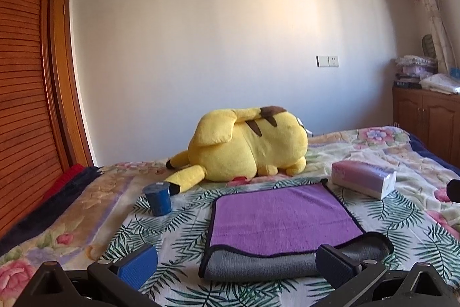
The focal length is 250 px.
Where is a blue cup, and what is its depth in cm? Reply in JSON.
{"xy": [157, 192], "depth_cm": 53.6}
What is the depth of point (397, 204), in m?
0.475
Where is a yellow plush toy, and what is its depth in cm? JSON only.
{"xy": [233, 144], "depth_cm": 72.1}
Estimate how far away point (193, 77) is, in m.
1.576
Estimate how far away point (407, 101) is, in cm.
143.9
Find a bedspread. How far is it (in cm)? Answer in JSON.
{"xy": [80, 235], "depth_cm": 50.3}
